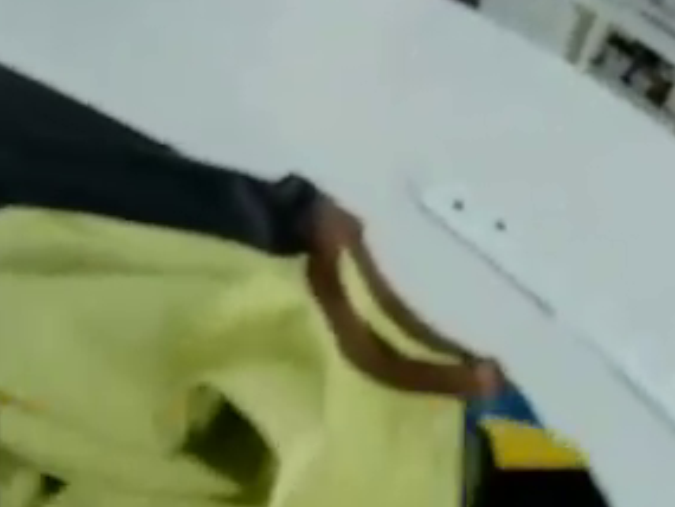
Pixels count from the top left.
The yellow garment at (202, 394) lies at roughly 15.2 cm from the camera.
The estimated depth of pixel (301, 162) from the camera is 34.8 cm.
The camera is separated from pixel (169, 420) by 15.4 cm.
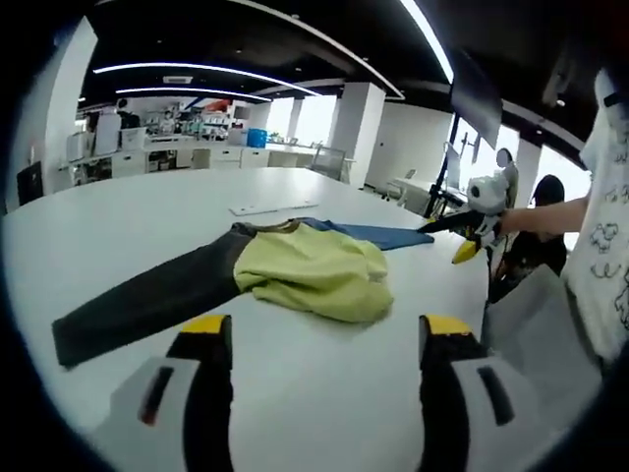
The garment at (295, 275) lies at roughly 27.7 cm from the camera.
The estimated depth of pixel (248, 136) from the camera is 255.9 cm.
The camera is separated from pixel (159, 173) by 70.1 cm.
